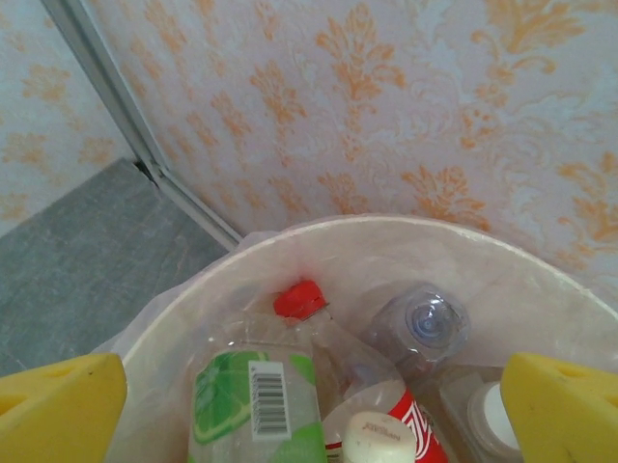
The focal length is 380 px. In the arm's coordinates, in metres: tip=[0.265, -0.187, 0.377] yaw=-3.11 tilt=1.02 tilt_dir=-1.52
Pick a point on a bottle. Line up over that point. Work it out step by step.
Bottle: at (254, 399)
Where the gripper would land: (322, 414)
Gap right in the image ≈ -0.029 m
Gap up in the image ≈ 0.004 m
Image right, in the arm's axes = (cos(yaw), sin(yaw)) = (cos(-3.11), sin(-3.11)) = (-1.000, -0.032)
Image up, in the arm's axes = (-sin(yaw), cos(yaw)) = (0.032, -1.000)
Move = gap right × image right + gap up × image up = -0.029 × (-1.000, -0.032) + 0.004 × (0.032, -1.000) = (0.029, -0.003) m
Target = tip + move = (0.265, -0.187) + (0.029, -0.003) = (0.294, -0.190) m
Distance to move = √(0.029² + (-0.003)²) = 0.029 m
Already lined up (within 0.02 m)? 0.029 ≥ 0.02, so no
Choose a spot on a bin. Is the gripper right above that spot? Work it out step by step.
Bin: at (524, 306)
Where the gripper would land: (322, 414)
Gap right in the image ≈ 0.110 m
Gap up in the image ≈ 0.052 m
Image right, in the arm's axes = (cos(yaw), sin(yaw)) = (cos(-3.11), sin(-3.11)) = (-1.000, -0.032)
Image up, in the arm's axes = (-sin(yaw), cos(yaw)) = (0.032, -1.000)
Move = gap right × image right + gap up × image up = 0.110 × (-1.000, -0.032) + 0.052 × (0.032, -1.000) = (-0.108, -0.056) m
Target = tip + move = (0.265, -0.187) + (-0.108, -0.056) = (0.157, -0.243) m
Distance to move = √((-0.108)² + (-0.056)²) = 0.122 m
Lined up (within 0.02 m)? 0.122 ≥ 0.02, so no
